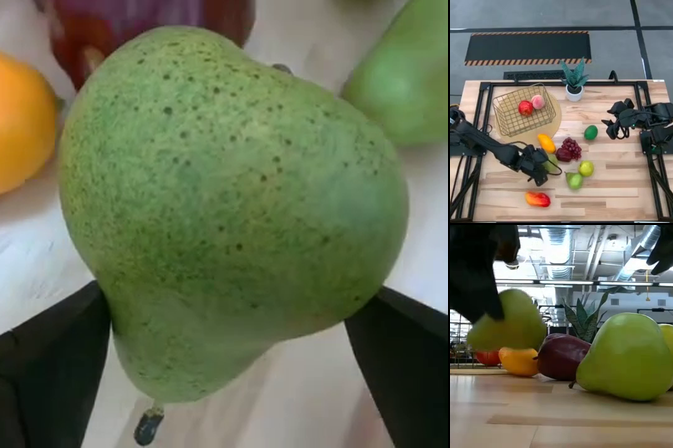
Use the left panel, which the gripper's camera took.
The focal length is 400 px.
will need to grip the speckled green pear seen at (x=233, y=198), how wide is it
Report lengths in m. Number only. 0.063
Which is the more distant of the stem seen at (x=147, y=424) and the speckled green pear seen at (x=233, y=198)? stem
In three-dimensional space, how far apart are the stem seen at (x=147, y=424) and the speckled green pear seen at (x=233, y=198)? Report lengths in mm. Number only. 131
